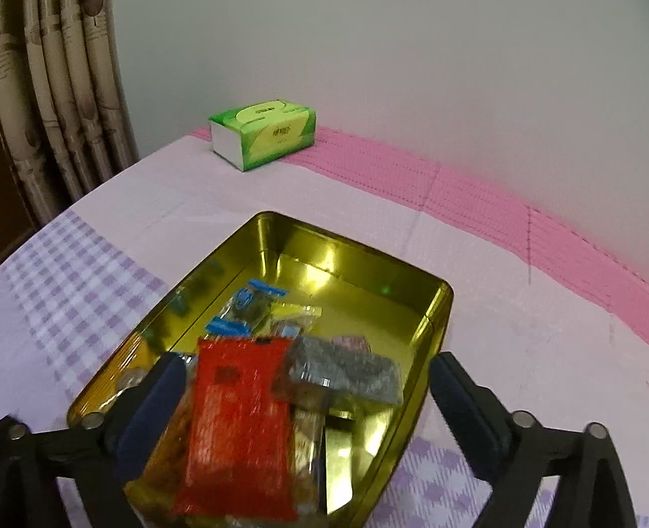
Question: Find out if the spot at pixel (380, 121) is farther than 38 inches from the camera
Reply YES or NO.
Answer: NO.

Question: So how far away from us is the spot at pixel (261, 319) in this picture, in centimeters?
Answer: 23.0 centimeters.

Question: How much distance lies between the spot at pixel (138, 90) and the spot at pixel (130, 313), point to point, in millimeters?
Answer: 813 millimeters.

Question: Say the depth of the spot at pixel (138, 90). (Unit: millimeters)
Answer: 687 millimeters.

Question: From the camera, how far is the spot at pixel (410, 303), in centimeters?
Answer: 25.2 centimeters.

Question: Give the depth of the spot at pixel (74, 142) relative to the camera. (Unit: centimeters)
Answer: 64.7 centimeters.

